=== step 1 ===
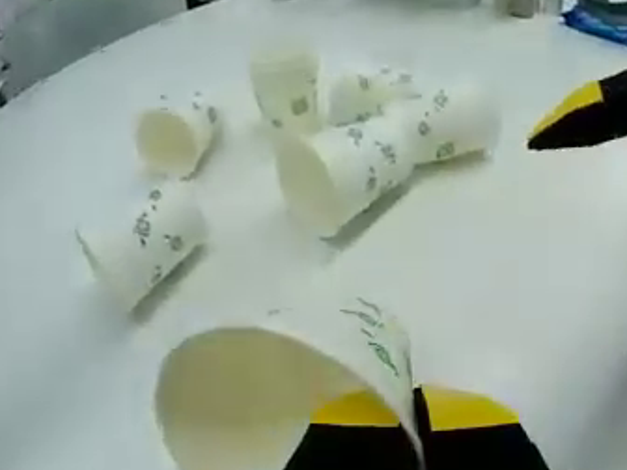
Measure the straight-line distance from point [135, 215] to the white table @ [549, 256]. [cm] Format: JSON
{"value_cm": 28.2}
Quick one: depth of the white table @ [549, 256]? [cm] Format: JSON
{"value_cm": 23.7}
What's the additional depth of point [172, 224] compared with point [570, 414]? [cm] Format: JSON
{"value_cm": 9.4}
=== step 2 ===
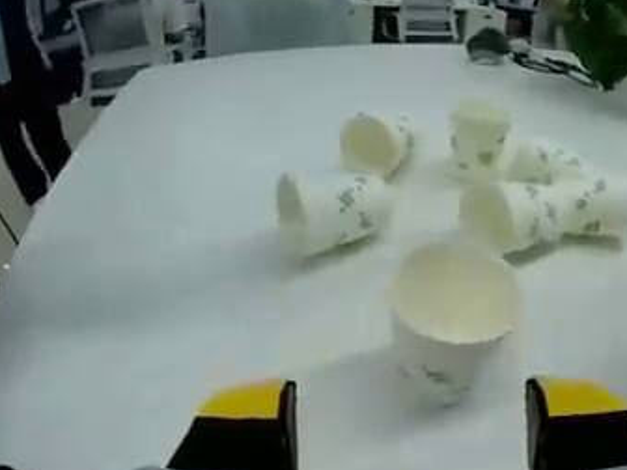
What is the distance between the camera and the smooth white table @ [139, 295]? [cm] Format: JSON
{"value_cm": 31.8}
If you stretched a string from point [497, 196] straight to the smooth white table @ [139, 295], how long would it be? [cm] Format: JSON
{"value_cm": 31.1}
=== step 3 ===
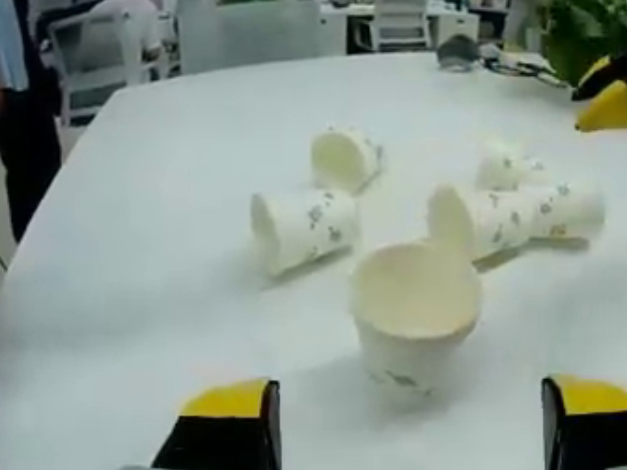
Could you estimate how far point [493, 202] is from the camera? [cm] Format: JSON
{"value_cm": 31.7}
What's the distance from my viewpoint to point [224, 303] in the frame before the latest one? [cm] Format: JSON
{"value_cm": 30.7}
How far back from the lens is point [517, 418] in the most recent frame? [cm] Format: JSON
{"value_cm": 21.5}
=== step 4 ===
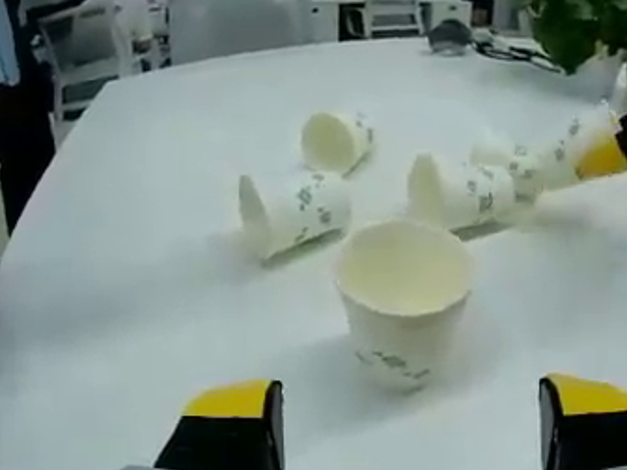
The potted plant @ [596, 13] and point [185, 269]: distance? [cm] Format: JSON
{"value_cm": 80.4}
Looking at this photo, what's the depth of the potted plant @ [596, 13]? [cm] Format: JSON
{"value_cm": 52.3}
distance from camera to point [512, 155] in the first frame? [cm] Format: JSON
{"value_cm": 31.5}
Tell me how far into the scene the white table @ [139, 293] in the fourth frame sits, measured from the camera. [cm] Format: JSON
{"value_cm": 33.0}
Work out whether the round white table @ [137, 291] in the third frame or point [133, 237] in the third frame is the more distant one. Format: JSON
{"value": "point [133, 237] in the third frame"}
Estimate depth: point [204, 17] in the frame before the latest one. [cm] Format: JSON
{"value_cm": 97.0}
